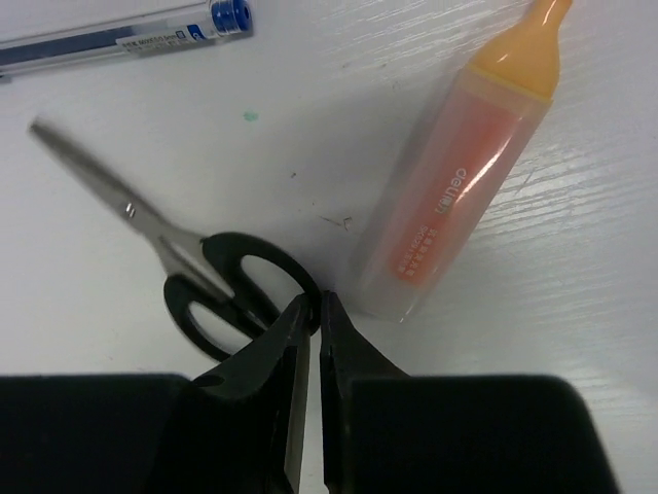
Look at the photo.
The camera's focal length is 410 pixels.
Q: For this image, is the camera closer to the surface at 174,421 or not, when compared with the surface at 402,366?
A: yep
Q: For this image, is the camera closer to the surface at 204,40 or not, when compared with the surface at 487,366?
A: yep
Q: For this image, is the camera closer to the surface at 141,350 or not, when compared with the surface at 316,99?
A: nope
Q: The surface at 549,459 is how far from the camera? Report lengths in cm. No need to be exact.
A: By my estimate, the surface at 549,459 is 3 cm from the camera.
